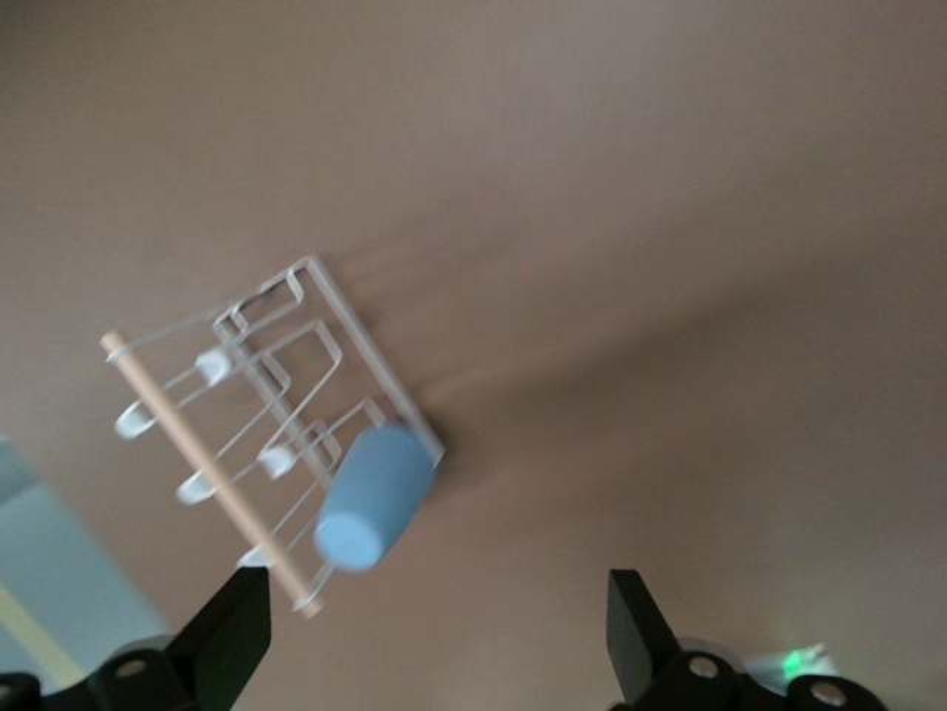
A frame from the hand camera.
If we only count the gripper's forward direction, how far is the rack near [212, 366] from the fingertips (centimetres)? 23.3
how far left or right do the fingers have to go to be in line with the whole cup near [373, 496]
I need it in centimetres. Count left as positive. 7.3
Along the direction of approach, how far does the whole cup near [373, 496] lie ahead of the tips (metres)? 0.282
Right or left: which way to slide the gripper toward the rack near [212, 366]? left
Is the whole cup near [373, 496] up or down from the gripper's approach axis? down
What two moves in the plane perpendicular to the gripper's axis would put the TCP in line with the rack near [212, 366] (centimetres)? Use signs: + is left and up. (17.3, 3.9)
